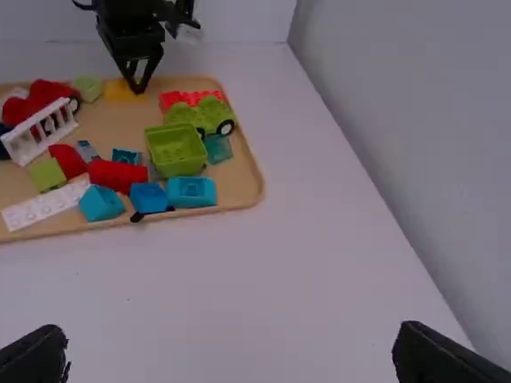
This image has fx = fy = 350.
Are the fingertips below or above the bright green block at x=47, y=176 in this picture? In the picture, the fingertips are below the bright green block at x=47, y=176.
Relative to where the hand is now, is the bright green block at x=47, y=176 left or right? From what I can see, left.
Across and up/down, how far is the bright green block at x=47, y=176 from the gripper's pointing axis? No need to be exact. You'd move 21cm left and 6cm down.
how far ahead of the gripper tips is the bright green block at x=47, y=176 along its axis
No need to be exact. About 30cm.
